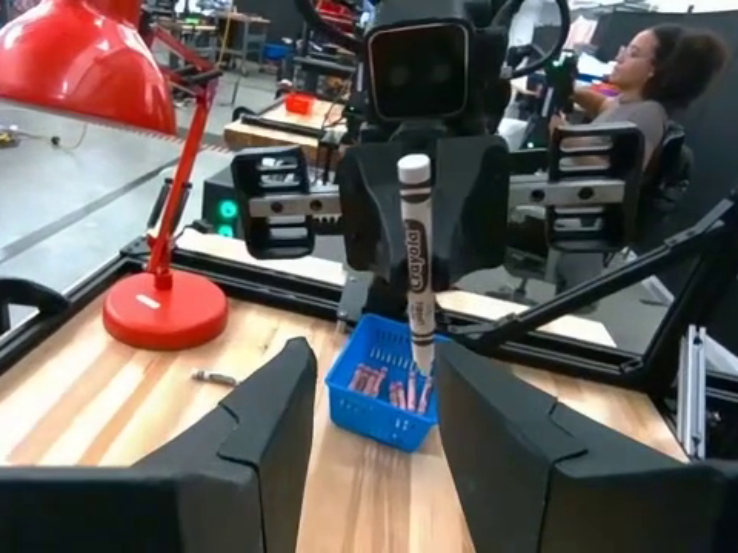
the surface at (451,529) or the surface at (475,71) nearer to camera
Weighing the surface at (451,529) against the surface at (475,71) for camera distance, the nearer is the surface at (475,71).
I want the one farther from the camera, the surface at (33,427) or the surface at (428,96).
Given the surface at (33,427) and the surface at (428,96), the farther one from the lens is the surface at (33,427).
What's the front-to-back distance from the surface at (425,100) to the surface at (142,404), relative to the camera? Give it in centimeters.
Along the optical axis, the surface at (142,404) lies beyond the surface at (425,100) by 23.1 centimeters.
